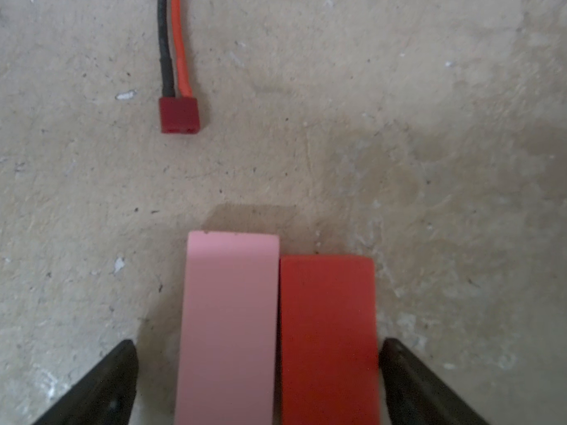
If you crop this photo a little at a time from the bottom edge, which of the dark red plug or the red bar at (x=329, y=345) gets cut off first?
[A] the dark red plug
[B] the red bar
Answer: [B]
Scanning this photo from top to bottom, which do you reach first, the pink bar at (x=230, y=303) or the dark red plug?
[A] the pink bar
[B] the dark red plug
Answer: [B]
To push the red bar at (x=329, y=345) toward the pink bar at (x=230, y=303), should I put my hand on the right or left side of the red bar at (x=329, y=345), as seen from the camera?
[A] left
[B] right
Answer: [B]
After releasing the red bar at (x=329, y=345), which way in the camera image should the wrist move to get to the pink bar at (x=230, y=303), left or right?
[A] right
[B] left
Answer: [B]
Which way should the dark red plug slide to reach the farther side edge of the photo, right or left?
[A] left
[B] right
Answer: [B]
